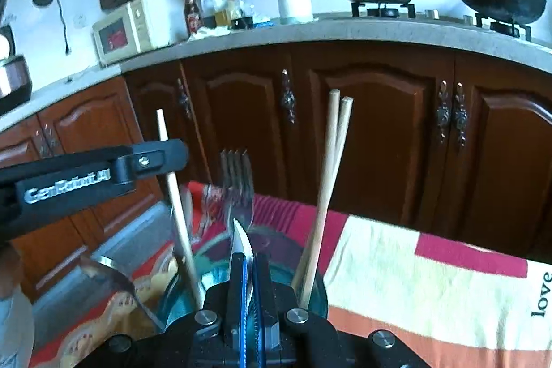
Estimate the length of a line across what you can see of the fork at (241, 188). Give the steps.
True size ≈ 2.3 cm
Opposite edges: (222, 190), (253, 188)
Size in the image = √((253 - 222)² + (190 - 188)²) = 31 px
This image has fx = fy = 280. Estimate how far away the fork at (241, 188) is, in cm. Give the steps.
Distance from the camera = focal length · true size / size in the image = 280 · 2.3 / 31 = 20.8 cm
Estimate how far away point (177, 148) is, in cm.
16.0
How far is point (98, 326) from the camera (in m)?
0.314
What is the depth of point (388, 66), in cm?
50.3
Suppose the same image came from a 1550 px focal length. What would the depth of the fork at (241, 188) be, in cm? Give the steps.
Distance from the camera = focal length · true size / size in the image = 1550 · 2.3 / 31 = 115.0 cm
